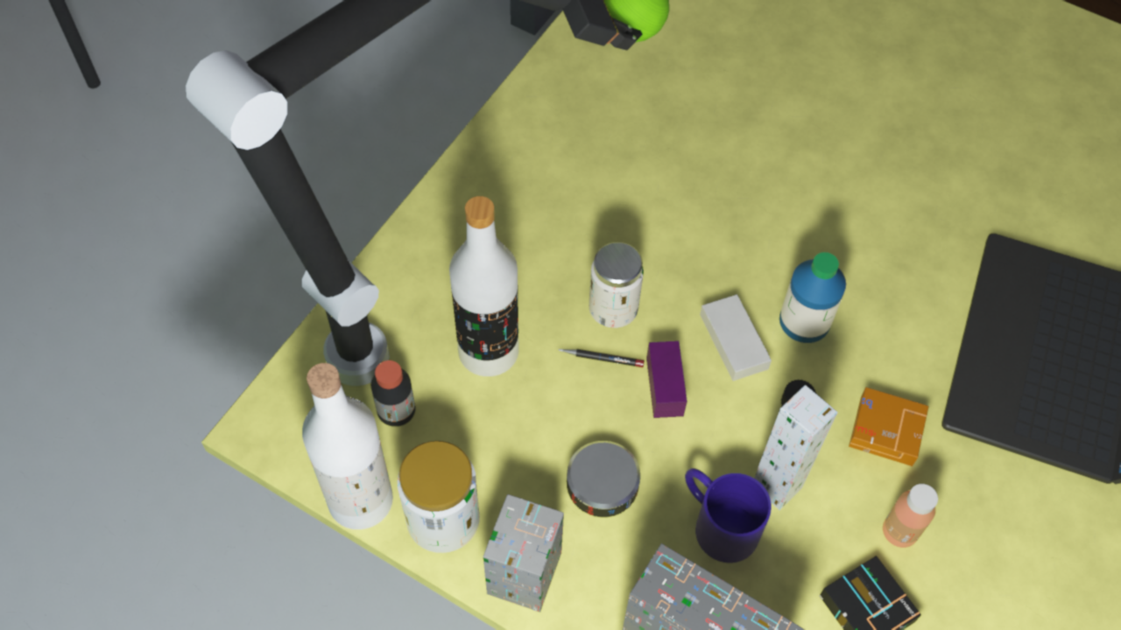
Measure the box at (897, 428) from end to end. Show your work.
Physical size: about 8.0 cm
Opposite edges: (855, 416), (922, 436)
Size in the image = sqrt((922 - 855)^2 + (436 - 416)^2) = 70 px
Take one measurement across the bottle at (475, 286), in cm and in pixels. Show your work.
Physical size: about 7.3 cm
Opposite edges: (451, 287), (517, 285)
Size in the image = sqrt((517 - 451)^2 + (287 - 285)^2) = 66 px
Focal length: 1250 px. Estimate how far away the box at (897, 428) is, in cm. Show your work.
Depth = focal length * physical size / size in the image = 1250 * 8.0 / 70 = 142.9 cm
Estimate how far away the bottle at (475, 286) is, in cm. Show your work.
Depth = focal length * physical size / size in the image = 1250 * 7.3 / 66 = 138.3 cm
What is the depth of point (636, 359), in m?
1.543
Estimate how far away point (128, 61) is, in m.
2.679
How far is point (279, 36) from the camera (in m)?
2.724
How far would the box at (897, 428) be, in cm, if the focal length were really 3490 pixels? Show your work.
Depth = focal length * physical size / size in the image = 3490 * 8.0 / 70 = 398.9 cm
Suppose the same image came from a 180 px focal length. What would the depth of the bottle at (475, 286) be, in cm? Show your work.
Depth = focal length * physical size / size in the image = 180 * 7.3 / 66 = 19.9 cm
